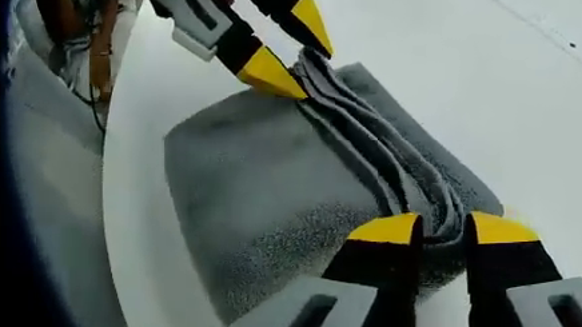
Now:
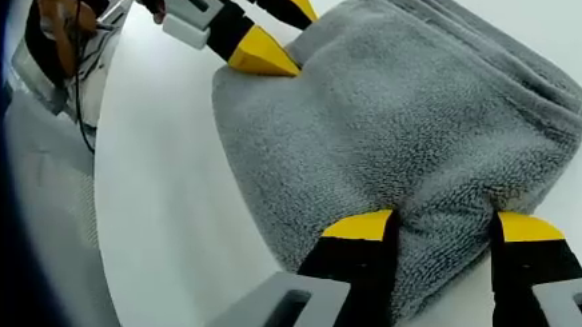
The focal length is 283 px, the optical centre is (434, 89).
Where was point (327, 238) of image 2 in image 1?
on the gripper
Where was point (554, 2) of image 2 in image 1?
[545, 63]
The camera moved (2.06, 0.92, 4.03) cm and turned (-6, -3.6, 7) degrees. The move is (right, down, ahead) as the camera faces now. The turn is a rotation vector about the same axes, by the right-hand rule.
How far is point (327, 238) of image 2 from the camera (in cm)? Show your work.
In image 1: it moves with the camera, so can't triangulate
Depth by eye ~ 8.4 cm
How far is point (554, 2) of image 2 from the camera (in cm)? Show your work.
In image 1: (545, 63)
Lens distortion: too large to triangulate
Depth by eye ~ 25.7 cm
